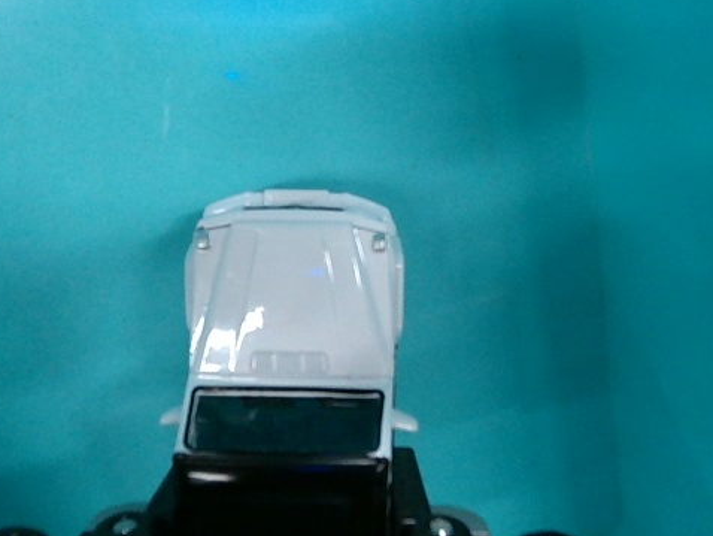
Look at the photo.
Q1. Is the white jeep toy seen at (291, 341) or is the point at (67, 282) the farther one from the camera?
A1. point at (67, 282)

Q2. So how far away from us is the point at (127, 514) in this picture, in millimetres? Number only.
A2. 119

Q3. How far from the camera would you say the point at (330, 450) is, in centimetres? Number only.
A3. 11.9

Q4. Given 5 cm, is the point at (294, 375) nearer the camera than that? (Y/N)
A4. N

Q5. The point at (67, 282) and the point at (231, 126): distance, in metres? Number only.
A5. 0.064

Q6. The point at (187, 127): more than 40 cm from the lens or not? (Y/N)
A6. N

